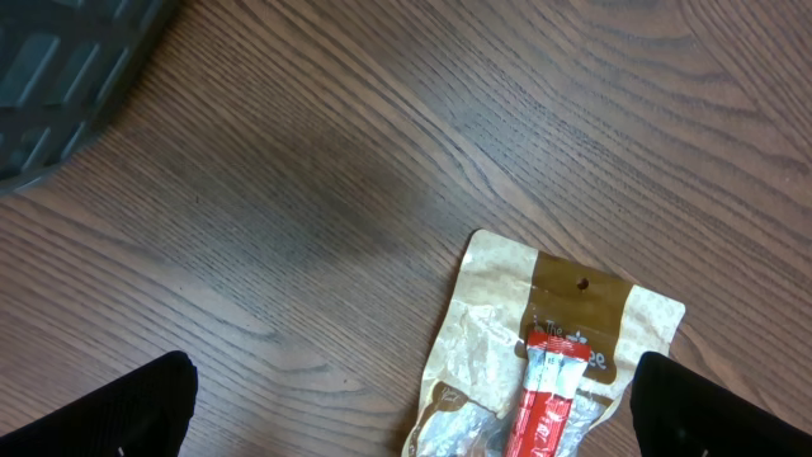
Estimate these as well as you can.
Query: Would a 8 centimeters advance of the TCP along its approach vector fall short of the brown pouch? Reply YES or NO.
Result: YES.
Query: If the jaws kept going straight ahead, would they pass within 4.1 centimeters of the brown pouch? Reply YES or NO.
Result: NO.
